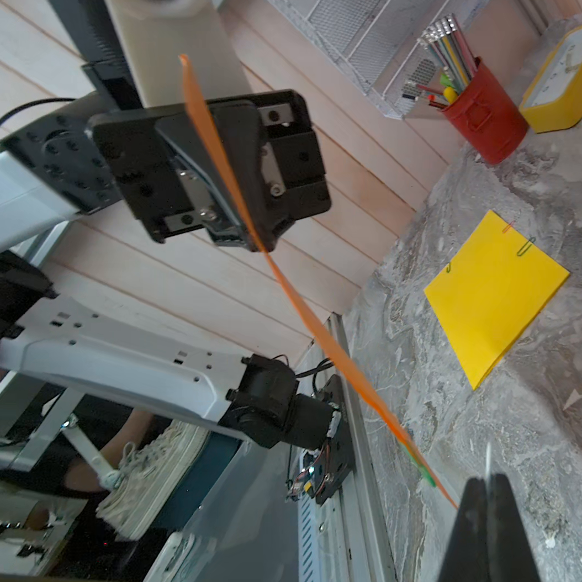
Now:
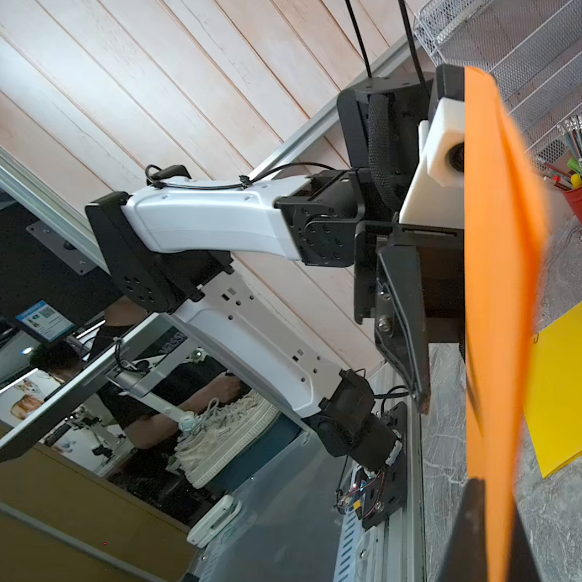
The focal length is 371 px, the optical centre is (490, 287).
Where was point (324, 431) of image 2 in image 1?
[248, 423]
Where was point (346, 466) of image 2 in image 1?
[291, 456]
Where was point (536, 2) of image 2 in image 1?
out of view
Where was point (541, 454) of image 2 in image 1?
[469, 369]
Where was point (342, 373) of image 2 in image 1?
[245, 360]
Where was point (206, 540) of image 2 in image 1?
out of view
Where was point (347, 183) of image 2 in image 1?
moved
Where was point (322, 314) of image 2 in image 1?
[225, 315]
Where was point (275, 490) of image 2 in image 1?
[225, 508]
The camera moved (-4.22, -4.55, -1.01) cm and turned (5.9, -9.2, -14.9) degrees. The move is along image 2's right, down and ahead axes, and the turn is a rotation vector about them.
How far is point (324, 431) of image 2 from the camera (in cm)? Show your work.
Match in image 1: (248, 423)
Lens distortion: small, but non-square pixels can throw off triangulation
Estimated depth ≈ 48.4 cm
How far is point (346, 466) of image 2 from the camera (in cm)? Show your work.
Match in image 1: (291, 456)
Lens distortion: small, but non-square pixels can throw off triangulation
Estimated depth ≈ 63.9 cm
